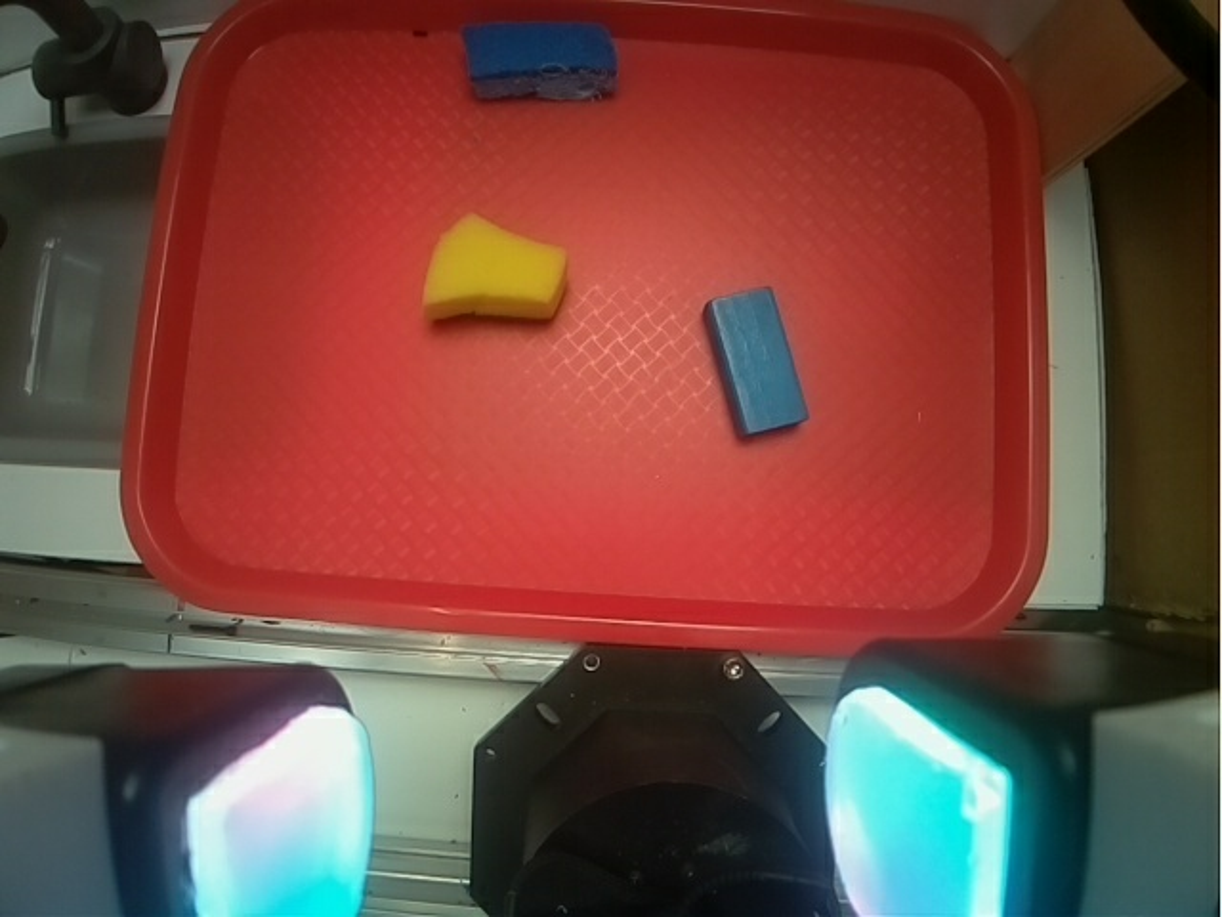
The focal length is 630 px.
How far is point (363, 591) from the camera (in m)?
0.272
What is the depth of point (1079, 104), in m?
0.248
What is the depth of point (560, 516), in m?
0.279
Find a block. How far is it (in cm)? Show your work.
Location: (755, 360)
Edges: (737, 292), (774, 431)
Size in the image = sqrt((774 - 737)**2 + (431 - 292)**2) = 144 px
Actual size ~ 6.2 cm
Distance from the camera = focal length * actual size / size in the image = 630 * 6.2 / 144 = 27.1 cm
